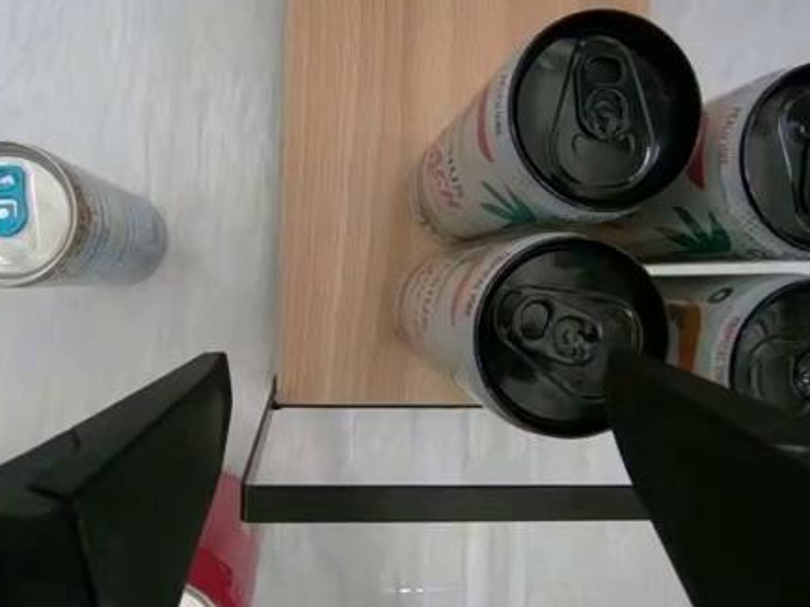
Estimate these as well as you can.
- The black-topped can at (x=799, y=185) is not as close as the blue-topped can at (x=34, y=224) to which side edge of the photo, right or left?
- Left
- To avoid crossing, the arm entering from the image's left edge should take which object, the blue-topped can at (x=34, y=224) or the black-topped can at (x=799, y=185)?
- The blue-topped can
